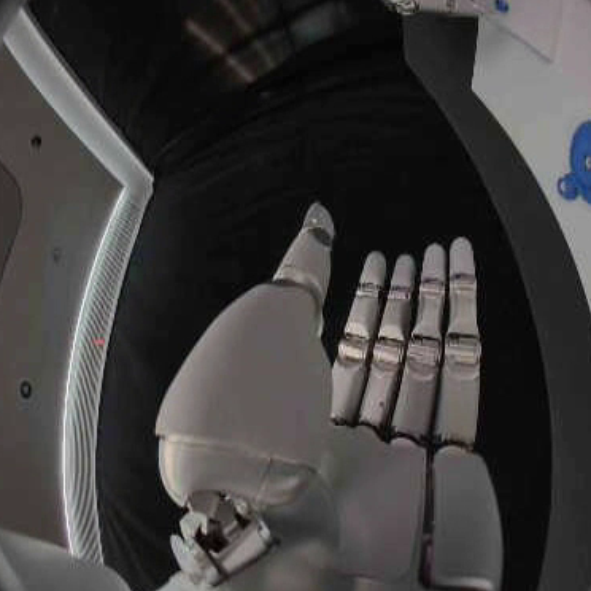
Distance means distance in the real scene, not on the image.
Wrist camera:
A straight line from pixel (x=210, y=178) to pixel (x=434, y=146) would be 109.8 centimetres long.
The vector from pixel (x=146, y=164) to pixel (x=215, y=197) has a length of 105.9 centimetres.
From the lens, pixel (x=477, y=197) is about 51.9 centimetres away.
